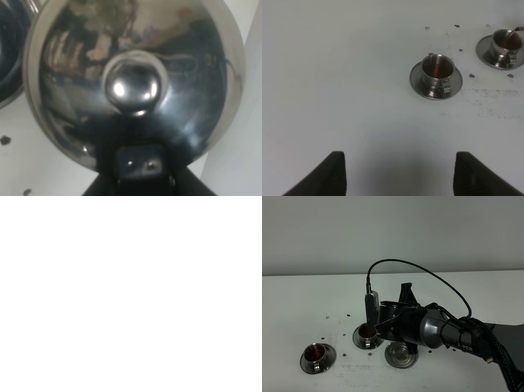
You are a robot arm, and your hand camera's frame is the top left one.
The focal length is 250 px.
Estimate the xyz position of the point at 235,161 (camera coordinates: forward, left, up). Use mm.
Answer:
(498, -211, -125)

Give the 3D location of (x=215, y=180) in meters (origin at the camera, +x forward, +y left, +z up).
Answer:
(0.535, -0.184, -0.175)

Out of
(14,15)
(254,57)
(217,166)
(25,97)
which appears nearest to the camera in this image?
(14,15)

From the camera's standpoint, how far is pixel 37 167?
0.22 metres

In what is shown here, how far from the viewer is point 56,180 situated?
0.24 metres

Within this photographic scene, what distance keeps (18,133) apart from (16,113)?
0.059ft

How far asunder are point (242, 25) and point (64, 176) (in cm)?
30.7

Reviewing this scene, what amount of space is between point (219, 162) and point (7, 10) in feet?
1.63

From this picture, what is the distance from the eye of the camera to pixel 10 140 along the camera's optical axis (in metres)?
0.19

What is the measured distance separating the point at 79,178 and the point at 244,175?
0.35 metres

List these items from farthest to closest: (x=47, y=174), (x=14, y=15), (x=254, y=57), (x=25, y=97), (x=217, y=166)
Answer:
(x=217, y=166)
(x=254, y=57)
(x=47, y=174)
(x=25, y=97)
(x=14, y=15)

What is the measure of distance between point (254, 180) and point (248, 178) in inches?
0.47

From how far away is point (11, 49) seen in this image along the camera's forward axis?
15.3 centimetres

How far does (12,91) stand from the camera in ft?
0.55

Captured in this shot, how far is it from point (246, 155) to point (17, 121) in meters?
0.44

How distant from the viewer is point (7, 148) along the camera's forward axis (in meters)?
0.19

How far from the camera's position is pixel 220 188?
0.53 metres

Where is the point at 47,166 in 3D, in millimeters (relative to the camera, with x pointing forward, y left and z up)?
(226, 76, -61)

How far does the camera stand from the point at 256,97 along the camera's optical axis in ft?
1.50

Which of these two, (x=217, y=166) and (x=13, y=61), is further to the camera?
(x=217, y=166)

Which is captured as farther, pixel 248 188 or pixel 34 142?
pixel 248 188

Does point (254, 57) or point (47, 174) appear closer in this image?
point (47, 174)

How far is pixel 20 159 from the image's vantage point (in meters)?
0.20
